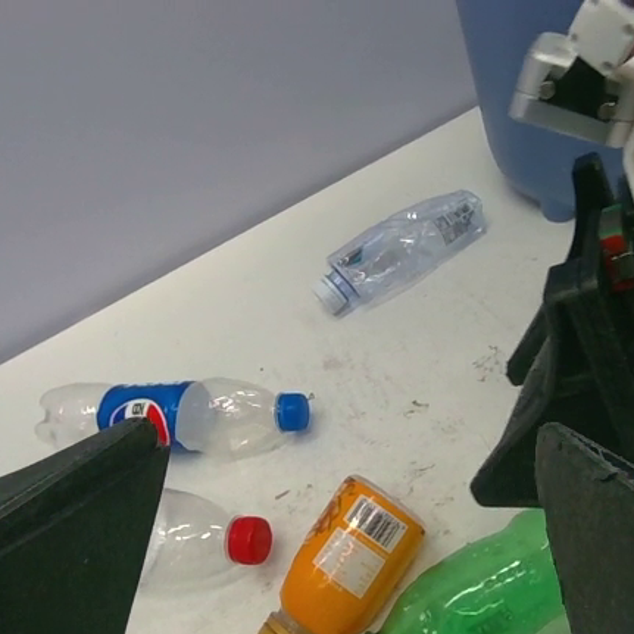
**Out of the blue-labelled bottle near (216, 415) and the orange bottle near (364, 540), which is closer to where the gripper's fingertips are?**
the orange bottle

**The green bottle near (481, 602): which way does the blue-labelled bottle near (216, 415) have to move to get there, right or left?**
right

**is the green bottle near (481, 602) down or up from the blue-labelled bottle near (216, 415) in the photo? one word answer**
down

